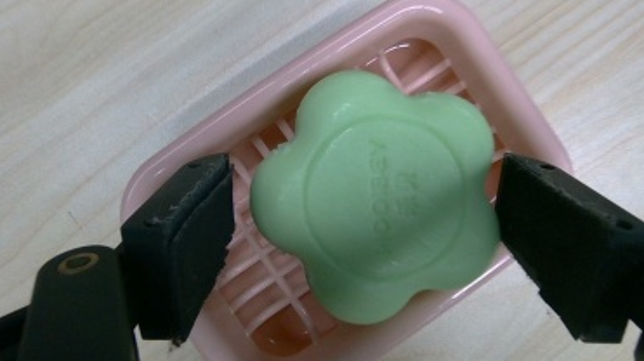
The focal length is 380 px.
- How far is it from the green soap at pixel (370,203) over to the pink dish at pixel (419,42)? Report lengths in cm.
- Somewhere around 6.4 cm.
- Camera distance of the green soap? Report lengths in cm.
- Somewhere near 8.9 cm.
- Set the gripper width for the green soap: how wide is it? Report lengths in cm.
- Just about 5.2 cm.
